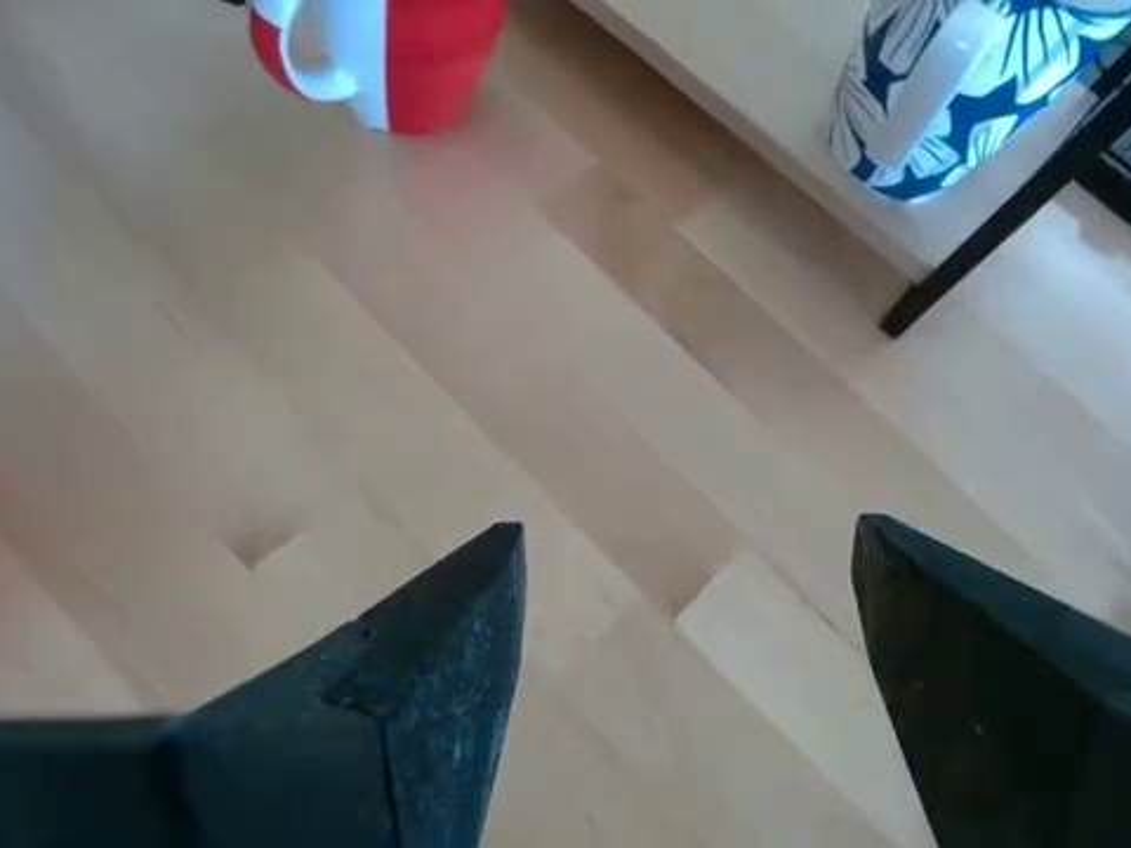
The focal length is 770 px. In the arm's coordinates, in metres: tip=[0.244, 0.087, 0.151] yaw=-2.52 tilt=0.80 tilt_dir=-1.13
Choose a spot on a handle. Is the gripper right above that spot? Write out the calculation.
Handle: at (326, 83)
Going straight down, the gripper lands at: (557, 682)
Offset right in the image ≈ -0.102 m
Offset up in the image ≈ 0.206 m
Image right, in the arm's axes = (cos(yaw), sin(yaw)) = (cos(-2.52), sin(-2.52)) = (-0.813, -0.582)
Image up, in the arm's axes = (-sin(yaw), cos(yaw)) = (0.582, -0.813)
Move = offset right × image right + offset up × image up = -0.102 × (-0.813, -0.582) + 0.206 × (0.582, -0.813) = (0.203, -0.108) m
Goal = tip + move = (0.244, 0.087) + (0.203, -0.108) = (0.447, -0.021) m
Length of the move = √(0.203² + (-0.108)²) = 0.230 m
Lined up (within 0.02 m)? 0.230 ≥ 0.02, so no
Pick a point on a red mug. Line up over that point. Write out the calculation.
Red mug: at (411, 45)
Going straight down, the gripper lands at: (557, 682)
Offset right in the image ≈ -0.072 m
Offset up in the image ≈ 0.222 m
Image right, in the arm's axes = (cos(yaw), sin(yaw)) = (cos(-2.52), sin(-2.52)) = (-0.813, -0.582)
Image up, in the arm's axes = (-sin(yaw), cos(yaw)) = (0.582, -0.813)
Move = offset right × image right + offset up × image up = -0.072 × (-0.813, -0.582) + 0.222 × (0.582, -0.813) = (0.188, -0.139) m
Goal = tip + move = (0.244, 0.087) + (0.188, -0.139) = (0.432, -0.052) m
Length of the move = √(0.188² + (-0.139)²) = 0.234 m
Lined up to begin with (within 0.02 m)? 0.234 ≥ 0.02, so no
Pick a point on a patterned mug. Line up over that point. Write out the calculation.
Patterned mug: at (964, 62)
Going straight down, the gripper lands at: (557, 682)
Offset right in the image ≈ 0.120 m
Offset up in the image ≈ 0.195 m
Image right, in the arm's axes = (cos(yaw), sin(yaw)) = (cos(-2.52), sin(-2.52)) = (-0.813, -0.582)
Image up, in the arm's axes = (-sin(yaw), cos(yaw)) = (0.582, -0.813)
Move = offset right × image right + offset up × image up = 0.120 × (-0.813, -0.582) + 0.195 × (0.582, -0.813) = (0.016, -0.228) m
Goal = tip + move = (0.244, 0.087) + (0.016, -0.228) = (0.260, -0.141) m
Length of the move = √(0.016² + (-0.228)²) = 0.229 m
Lined up to begin with (within 0.02 m)? 0.229 ≥ 0.02, so no
